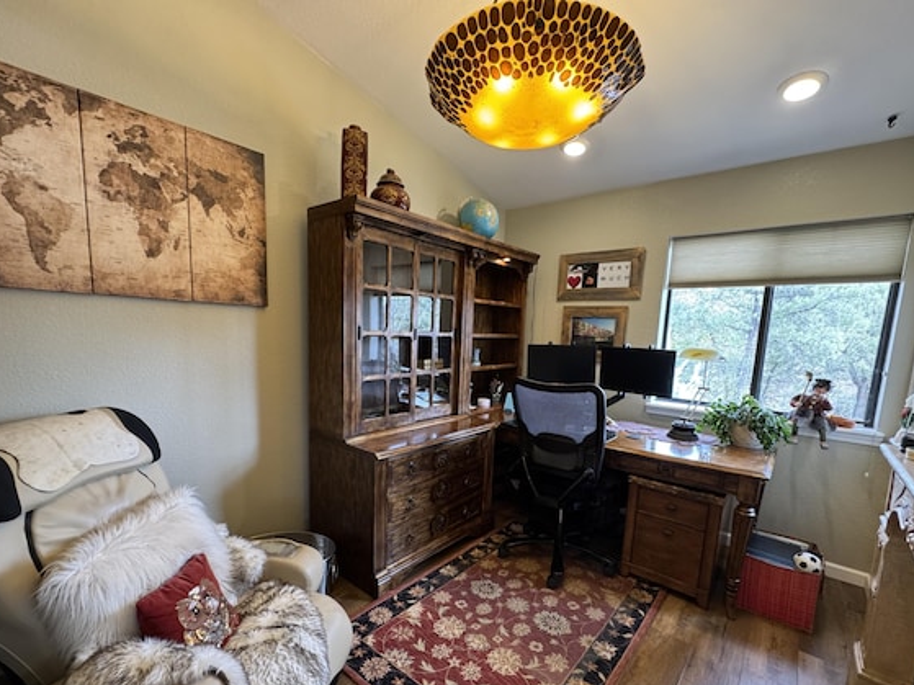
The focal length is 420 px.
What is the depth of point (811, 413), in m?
2.309
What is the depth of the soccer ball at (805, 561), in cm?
195.1
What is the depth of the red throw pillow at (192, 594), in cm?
116.0
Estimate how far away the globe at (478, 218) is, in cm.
271.3
